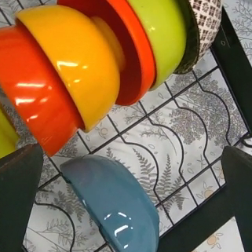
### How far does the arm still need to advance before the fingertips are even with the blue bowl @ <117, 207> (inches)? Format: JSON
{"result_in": 0.5}

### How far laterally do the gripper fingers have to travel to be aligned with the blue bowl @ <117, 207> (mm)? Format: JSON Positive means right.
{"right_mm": -11}

